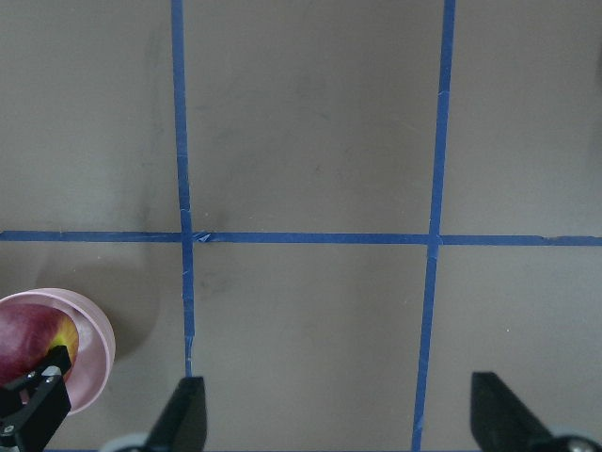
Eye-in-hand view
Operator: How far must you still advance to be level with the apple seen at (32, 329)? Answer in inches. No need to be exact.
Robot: 7
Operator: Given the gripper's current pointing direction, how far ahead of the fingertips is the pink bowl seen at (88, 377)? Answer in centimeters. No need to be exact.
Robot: 23
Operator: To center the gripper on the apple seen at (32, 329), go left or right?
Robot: left
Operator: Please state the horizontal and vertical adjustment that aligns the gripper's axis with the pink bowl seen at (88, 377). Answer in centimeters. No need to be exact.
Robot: 21 left; 11 down
